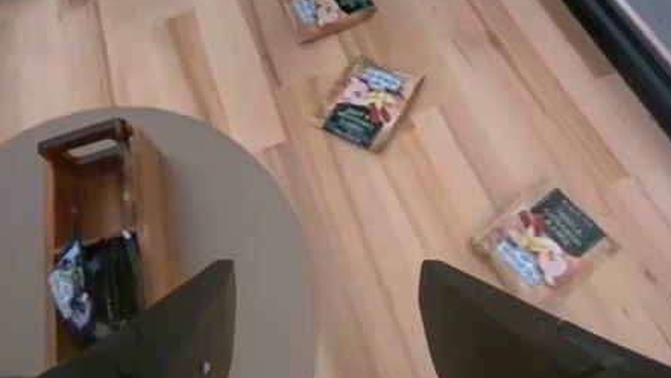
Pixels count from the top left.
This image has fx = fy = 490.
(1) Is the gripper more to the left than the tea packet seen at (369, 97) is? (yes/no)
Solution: yes
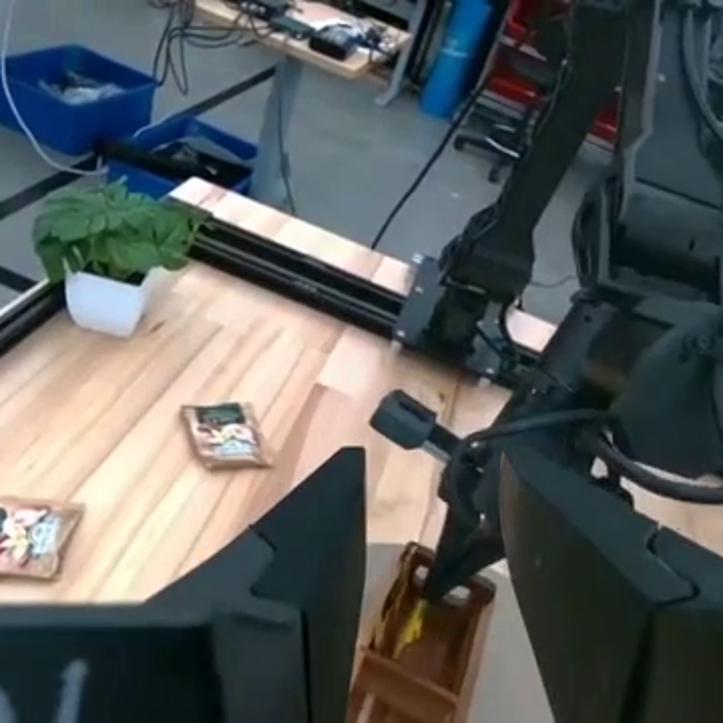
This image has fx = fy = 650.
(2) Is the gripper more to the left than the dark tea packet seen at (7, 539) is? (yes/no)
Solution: no
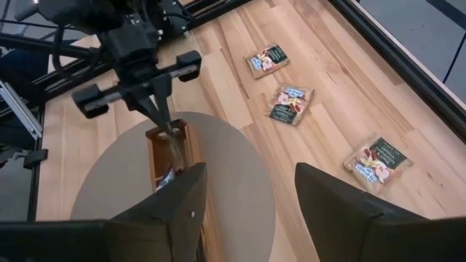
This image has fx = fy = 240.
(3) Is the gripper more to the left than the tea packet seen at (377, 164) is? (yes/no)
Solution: yes
